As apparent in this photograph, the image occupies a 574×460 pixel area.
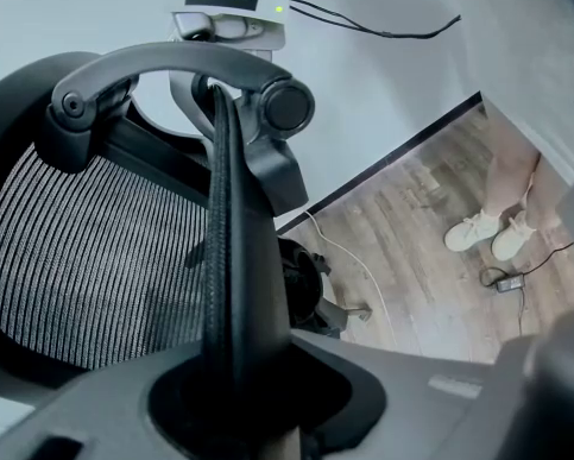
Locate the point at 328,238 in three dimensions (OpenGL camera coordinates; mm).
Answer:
(259, -50, -1125)

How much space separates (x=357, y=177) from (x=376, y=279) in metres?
0.58

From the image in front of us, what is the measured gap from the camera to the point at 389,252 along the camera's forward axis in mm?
878

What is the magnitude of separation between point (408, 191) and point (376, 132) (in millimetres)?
345

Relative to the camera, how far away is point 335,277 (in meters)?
1.01

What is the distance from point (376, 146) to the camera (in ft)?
2.92

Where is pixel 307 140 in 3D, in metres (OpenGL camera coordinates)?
(0.098, 0.397, -0.778)

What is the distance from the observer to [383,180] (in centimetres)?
100.2

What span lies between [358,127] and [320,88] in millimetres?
272

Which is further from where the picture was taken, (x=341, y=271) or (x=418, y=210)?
(x=341, y=271)

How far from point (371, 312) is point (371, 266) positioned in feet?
0.75

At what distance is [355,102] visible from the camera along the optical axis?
2.243 ft

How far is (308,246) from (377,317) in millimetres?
594

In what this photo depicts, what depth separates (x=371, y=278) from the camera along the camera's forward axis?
2.924 feet

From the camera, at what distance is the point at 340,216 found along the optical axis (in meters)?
1.11

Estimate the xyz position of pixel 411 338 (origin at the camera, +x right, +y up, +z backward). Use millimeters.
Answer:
(591, -470, -676)

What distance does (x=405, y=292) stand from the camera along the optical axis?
0.77m

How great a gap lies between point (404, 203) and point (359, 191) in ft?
0.90

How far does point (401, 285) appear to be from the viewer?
2.598 ft
